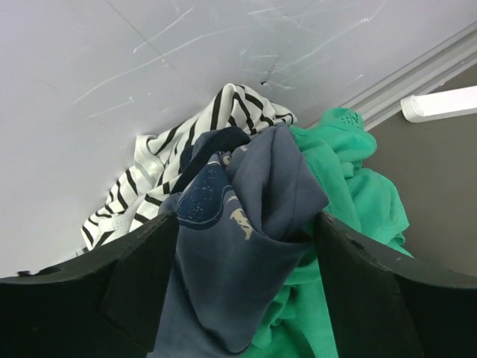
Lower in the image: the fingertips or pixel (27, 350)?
Pixel (27, 350)

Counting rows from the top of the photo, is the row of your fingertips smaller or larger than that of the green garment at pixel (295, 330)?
Smaller

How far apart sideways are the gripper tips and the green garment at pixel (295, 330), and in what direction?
Right by 3.1 centimeters

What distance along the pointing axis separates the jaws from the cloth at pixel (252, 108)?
13.8 centimeters

